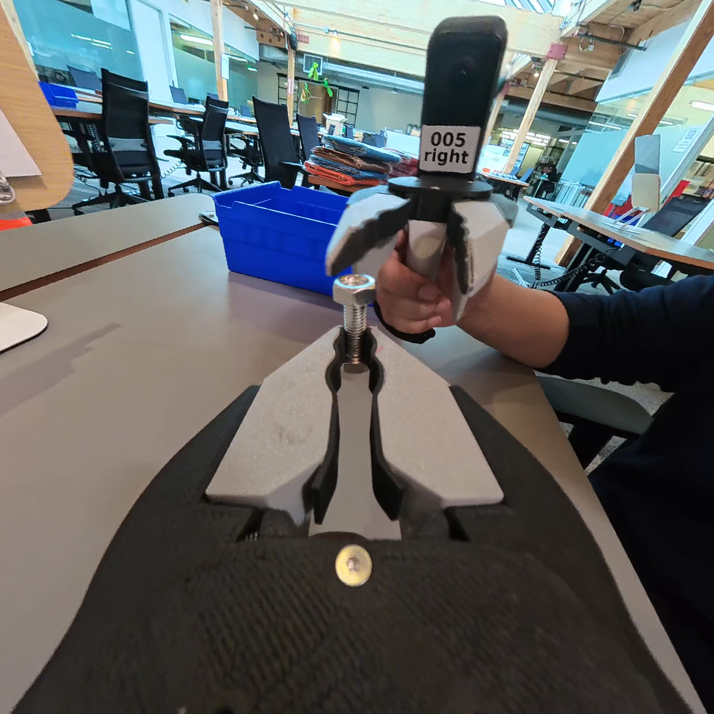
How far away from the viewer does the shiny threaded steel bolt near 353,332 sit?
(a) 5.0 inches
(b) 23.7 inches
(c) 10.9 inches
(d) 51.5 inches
a
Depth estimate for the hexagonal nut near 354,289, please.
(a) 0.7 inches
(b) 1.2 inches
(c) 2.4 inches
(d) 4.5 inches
d
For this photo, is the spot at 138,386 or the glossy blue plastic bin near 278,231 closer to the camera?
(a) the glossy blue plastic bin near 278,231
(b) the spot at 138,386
b
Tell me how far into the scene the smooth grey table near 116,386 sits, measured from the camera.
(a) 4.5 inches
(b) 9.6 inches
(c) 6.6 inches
b
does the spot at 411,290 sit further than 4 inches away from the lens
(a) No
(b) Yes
b
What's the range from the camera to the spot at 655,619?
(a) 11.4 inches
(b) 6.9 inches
b
